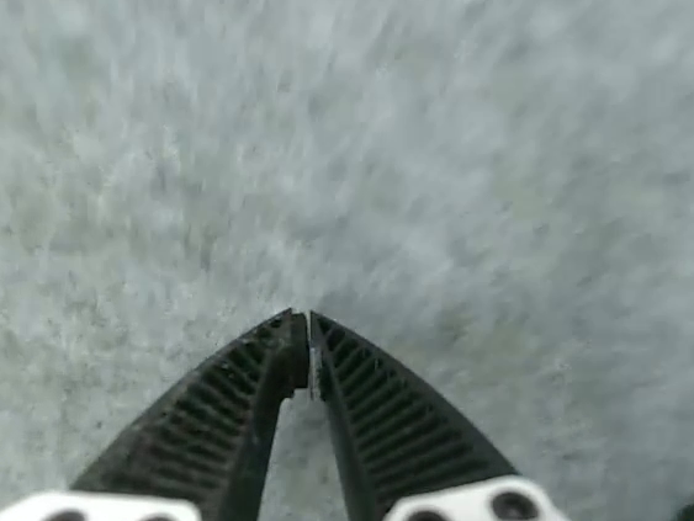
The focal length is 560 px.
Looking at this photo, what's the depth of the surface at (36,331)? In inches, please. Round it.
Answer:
Approximately 5 inches.
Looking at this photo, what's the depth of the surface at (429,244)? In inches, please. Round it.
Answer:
Approximately 6 inches.
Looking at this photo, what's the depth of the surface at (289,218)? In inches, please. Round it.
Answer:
Approximately 6 inches.
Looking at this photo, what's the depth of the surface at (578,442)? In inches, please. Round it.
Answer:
Approximately 6 inches.
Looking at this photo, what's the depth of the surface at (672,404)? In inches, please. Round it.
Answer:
Approximately 6 inches.
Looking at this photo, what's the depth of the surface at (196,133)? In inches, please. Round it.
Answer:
Approximately 6 inches.
